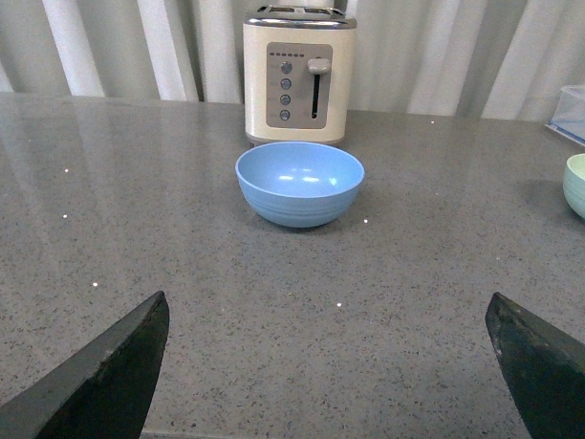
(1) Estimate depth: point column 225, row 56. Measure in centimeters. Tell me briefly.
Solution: 74.1 cm, roughly.
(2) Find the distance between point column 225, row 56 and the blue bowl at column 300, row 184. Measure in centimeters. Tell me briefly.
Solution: Around 42.1 cm.
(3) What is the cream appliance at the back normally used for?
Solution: It is normally used for toasting bread.
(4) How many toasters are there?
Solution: There is one toaster.
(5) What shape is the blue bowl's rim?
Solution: Round.
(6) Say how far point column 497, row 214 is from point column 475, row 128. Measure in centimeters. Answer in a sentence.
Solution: I'd say 35.0 cm.
